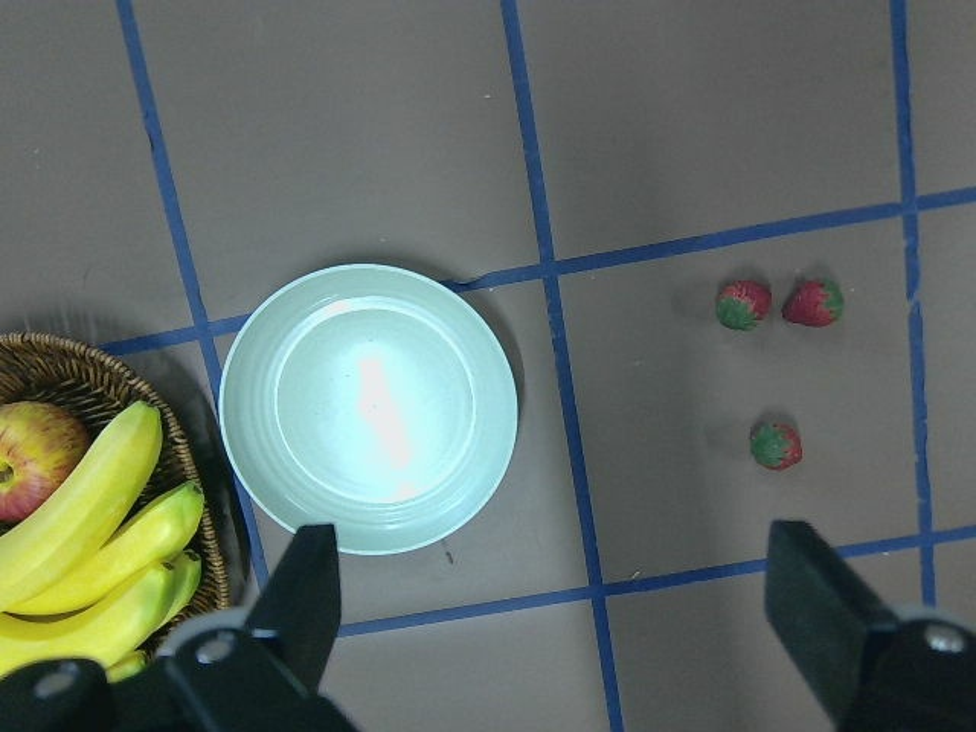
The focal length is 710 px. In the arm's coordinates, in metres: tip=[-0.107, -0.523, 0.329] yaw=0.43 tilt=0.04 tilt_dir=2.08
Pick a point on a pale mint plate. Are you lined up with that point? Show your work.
Pale mint plate: at (368, 406)
Going straight down, the gripper lands at: (529, 341)
Offset right in the picture ≈ -0.110 m
Offset up in the picture ≈ -0.042 m
Picture right, in the arm's axes = (cos(yaw), sin(yaw)) = (cos(0.43), sin(0.43)) = (0.909, 0.417)
Picture up, in the arm's axes = (-sin(yaw), cos(yaw)) = (-0.417, 0.909)
Move = offset right × picture right + offset up × picture up = -0.110 × (0.909, 0.417) + (-0.042) × (-0.417, 0.909) = (-0.082, -0.084) m
Target = tip + move = (-0.107, -0.523) + (-0.082, -0.084) = (-0.189, -0.607) m
Distance to move = √((-0.082)² + (-0.084)²) = 0.117 m
Lined up (within 0.02 m)? 0.117 ≥ 0.02, so no
